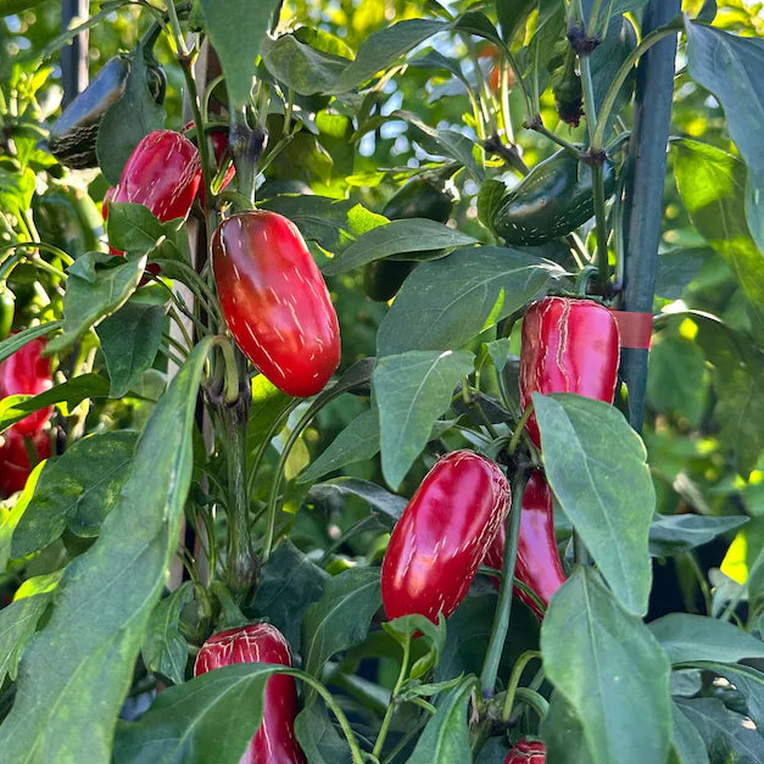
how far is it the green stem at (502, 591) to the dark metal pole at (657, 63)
19.4cm.

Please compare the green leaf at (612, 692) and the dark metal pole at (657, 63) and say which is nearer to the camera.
The green leaf.

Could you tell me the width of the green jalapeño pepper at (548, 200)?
2.6cm.

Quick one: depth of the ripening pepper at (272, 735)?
52.6cm.

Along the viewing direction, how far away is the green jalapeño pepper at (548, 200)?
55.3cm.

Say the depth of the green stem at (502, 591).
48.7cm.

